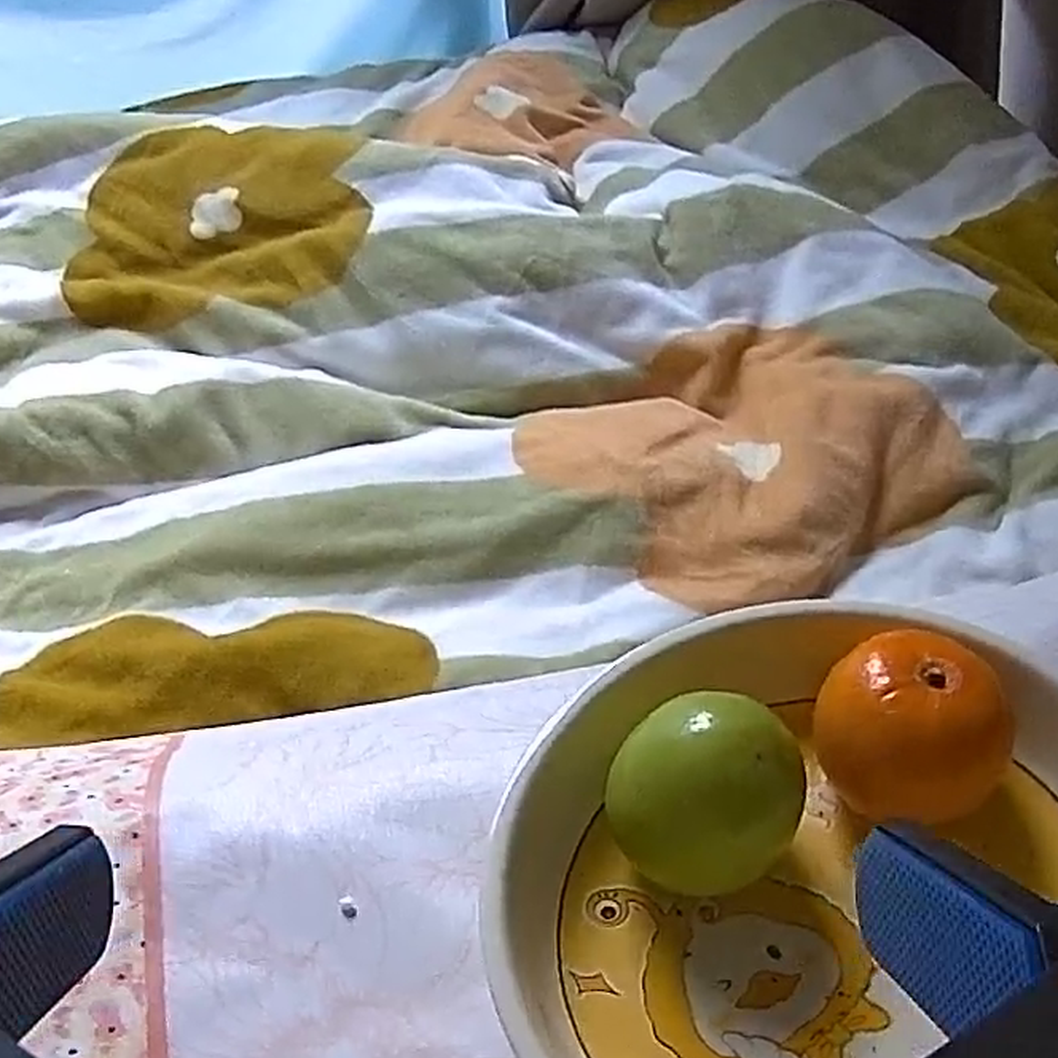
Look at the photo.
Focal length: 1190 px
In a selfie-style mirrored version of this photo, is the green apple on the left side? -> yes
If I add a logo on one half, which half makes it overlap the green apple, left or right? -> right
